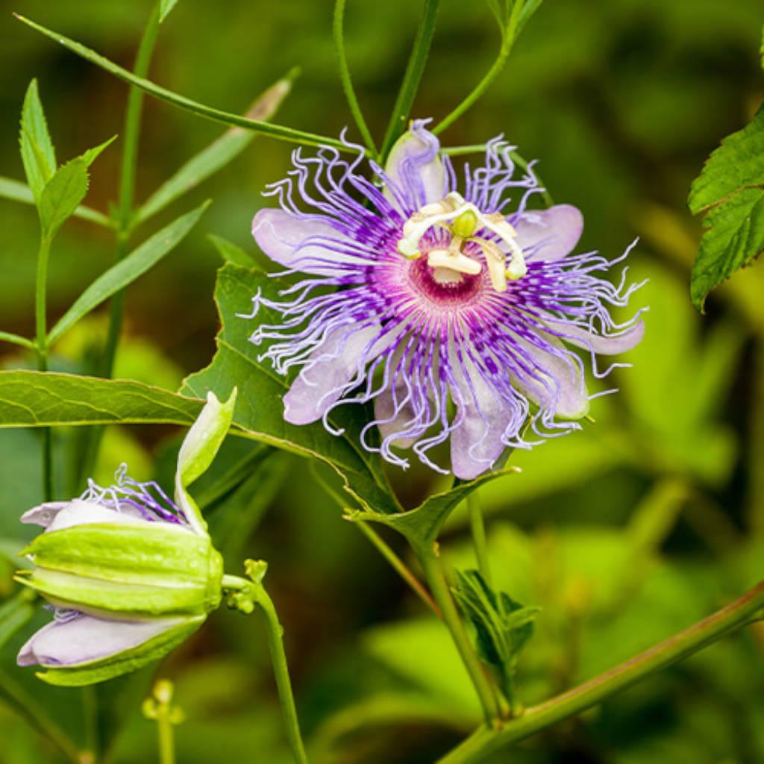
Which one is farther, camera-wise: the flower bud or point (382, 364)? Answer in a sentence.
Answer:
Of the flower bud and point (382, 364), the one with the larger depth is point (382, 364).
Give the depth of point (524, 613) relative to the camera. Answer in a sentence.
Answer:
The distance from the camera to point (524, 613) comes out to 304mm.
From where this photo was taken, how far away is point (80, 605)? Answer in a sentence.
Answer:
Point (80, 605) has a depth from the camera of 268mm.
Please tell me the depth of point (152, 549) as seen from the camera. Answer in a sentence.
Answer:
Point (152, 549) lies at roughly 269mm from the camera.
